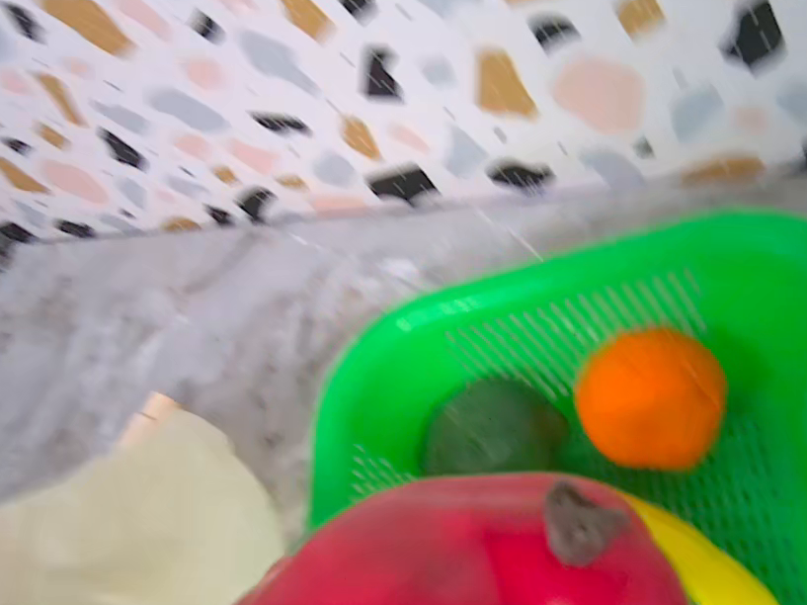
If I stand where the camera is, which way do I move my hand to go from the green fruit at (494,431) to the orange at (652,389), left or right?
a: right
b: left

a

Scanning the picture right to left like Arabic text, which would you reach first, the orange at (652,389) or the green fruit at (494,431)?
a: the green fruit
b: the orange

b

